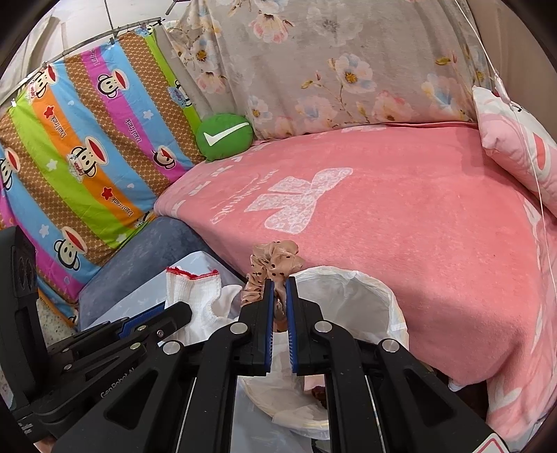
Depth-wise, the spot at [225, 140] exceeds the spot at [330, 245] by 0.790 m.
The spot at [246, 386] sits 0.239 m from the camera.
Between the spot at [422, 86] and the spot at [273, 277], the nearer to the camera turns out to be the spot at [273, 277].
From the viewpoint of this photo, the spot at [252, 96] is 0.956 m away.
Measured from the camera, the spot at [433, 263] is 0.253 m away.
